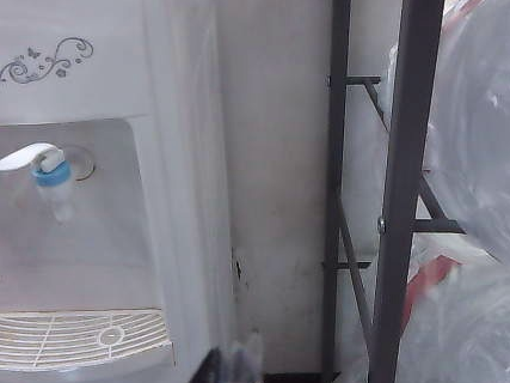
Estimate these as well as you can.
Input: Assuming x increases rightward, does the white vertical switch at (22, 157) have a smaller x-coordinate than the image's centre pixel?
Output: Yes.
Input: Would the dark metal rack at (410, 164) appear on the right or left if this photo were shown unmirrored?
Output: Right.
